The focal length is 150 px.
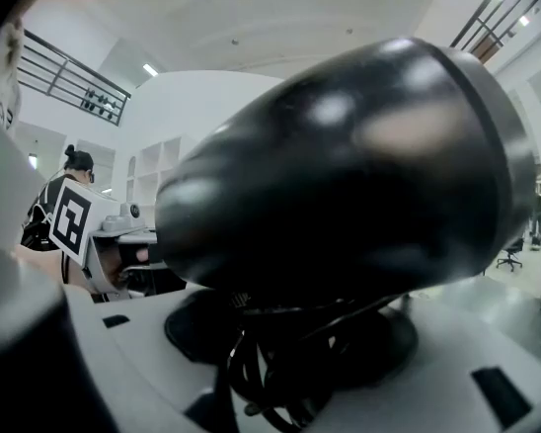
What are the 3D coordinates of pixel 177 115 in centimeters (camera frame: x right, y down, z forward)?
(-118.2, -122.4, 147.9)

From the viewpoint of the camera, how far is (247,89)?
131.9 centimetres

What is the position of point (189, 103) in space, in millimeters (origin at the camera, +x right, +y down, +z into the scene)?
(-1032, -1361, 1451)

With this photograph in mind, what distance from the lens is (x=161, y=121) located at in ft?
5.00

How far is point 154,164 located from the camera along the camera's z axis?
131.6 cm

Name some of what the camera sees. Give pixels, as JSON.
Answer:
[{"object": "coiled cord", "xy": [269, 373]}]

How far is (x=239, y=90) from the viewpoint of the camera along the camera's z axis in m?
1.34

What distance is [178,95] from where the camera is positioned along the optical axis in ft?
4.85

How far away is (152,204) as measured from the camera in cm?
132.2

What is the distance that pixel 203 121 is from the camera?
1.41 meters

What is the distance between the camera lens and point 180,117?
1.47m
